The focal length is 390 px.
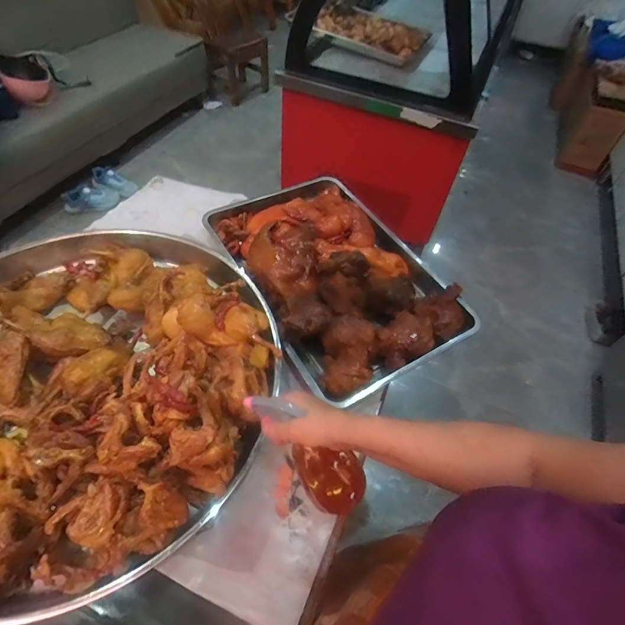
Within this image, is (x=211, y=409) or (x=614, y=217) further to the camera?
(x=614, y=217)

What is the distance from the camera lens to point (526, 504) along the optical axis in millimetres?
261

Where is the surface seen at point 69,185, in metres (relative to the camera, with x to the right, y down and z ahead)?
(-1.341, -0.699, 2.154)

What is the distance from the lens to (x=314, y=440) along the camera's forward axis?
464 mm

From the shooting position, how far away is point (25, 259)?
0.927 m

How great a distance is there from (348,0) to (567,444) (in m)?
2.316

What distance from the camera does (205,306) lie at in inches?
27.55

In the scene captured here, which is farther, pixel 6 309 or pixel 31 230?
pixel 31 230

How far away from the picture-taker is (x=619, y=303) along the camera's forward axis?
200.6cm

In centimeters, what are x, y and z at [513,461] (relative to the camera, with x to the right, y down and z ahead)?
(18.6, 13.8, 36.1)

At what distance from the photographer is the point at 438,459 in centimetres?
40.6

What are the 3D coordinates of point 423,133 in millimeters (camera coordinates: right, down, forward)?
(449, -724, 1583)

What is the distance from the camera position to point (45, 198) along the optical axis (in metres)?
2.039

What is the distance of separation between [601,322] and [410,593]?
2.183 meters

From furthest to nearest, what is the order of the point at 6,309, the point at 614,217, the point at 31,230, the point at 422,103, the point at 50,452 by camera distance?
the point at 614,217, the point at 31,230, the point at 422,103, the point at 6,309, the point at 50,452

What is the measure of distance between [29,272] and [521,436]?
0.948 meters

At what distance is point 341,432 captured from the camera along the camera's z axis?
0.452 meters

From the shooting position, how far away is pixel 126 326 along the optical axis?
78.3cm

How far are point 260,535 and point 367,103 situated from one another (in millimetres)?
1569

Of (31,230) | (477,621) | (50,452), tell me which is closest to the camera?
(477,621)

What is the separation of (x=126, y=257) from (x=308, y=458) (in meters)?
0.596

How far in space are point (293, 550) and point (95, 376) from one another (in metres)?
0.427
